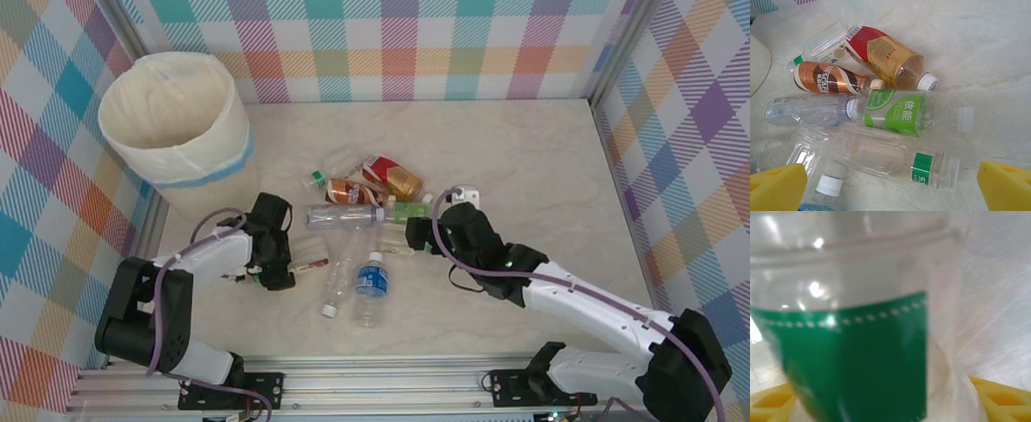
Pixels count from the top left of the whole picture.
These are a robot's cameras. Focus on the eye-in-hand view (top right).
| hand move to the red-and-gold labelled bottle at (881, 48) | 1.3 centimeters left, 3.5 centimeters up, 20.9 centimeters forward |
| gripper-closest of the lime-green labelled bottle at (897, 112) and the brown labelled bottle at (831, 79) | the lime-green labelled bottle |
